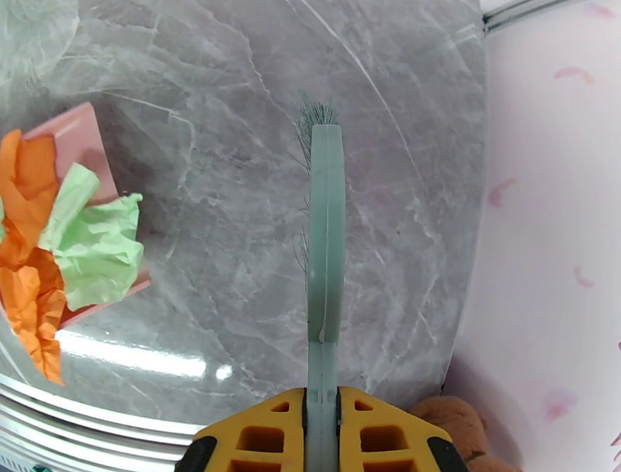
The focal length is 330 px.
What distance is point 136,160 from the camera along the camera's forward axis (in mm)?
243

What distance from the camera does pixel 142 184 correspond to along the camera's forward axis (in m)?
0.247

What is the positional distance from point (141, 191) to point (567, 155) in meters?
0.511

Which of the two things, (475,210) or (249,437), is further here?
(475,210)

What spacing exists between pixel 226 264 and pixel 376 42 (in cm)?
29.7

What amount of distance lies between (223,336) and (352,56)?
31.6 centimetres

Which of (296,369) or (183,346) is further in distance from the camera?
(296,369)

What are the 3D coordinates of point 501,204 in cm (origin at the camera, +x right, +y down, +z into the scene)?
(28.1, -5.0, 44.6)

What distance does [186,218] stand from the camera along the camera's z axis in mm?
264

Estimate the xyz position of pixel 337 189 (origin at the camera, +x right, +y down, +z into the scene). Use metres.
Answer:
(0.004, -0.011, 0.079)

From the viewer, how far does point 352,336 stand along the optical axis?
336mm

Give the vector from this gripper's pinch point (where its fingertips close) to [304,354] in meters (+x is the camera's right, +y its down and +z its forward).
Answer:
(-0.016, 0.068, 0.225)

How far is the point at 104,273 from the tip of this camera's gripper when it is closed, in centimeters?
17.7

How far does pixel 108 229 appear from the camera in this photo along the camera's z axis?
0.622 feet

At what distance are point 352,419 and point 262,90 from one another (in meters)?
0.286

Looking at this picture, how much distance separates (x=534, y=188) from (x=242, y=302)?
0.416 metres

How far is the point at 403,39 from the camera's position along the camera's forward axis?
346 millimetres

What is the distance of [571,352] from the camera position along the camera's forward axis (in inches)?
11.53

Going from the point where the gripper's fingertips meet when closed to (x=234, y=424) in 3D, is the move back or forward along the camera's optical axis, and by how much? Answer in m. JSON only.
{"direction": "back", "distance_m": 0.022}

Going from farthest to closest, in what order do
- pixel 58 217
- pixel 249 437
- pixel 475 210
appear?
1. pixel 475 210
2. pixel 58 217
3. pixel 249 437

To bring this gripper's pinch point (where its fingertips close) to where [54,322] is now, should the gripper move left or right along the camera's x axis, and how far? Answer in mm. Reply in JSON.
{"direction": "left", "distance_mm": 176}

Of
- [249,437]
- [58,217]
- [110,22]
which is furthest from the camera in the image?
[110,22]

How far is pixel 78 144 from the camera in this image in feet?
0.625

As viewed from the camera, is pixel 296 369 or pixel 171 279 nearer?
pixel 171 279

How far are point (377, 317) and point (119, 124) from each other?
1.058 ft

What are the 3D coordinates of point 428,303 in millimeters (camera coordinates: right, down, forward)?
(132, 80, 376)

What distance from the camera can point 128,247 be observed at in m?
0.196
